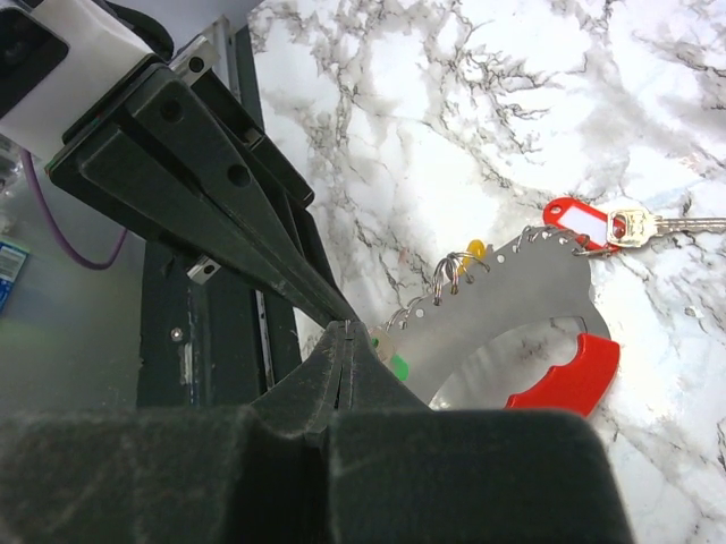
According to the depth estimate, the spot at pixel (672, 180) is 9.3 in from the camera.
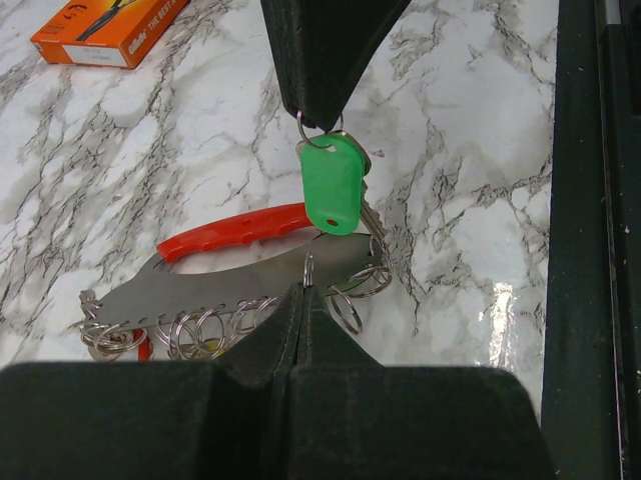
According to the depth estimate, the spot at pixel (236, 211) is 9.9 in from the camera.
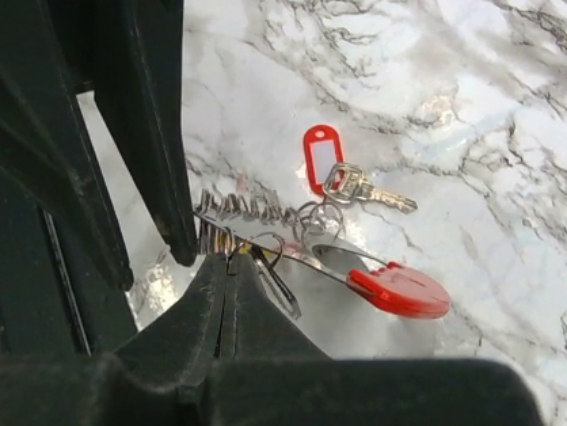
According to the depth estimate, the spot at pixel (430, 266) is 11.2 in from the camera.
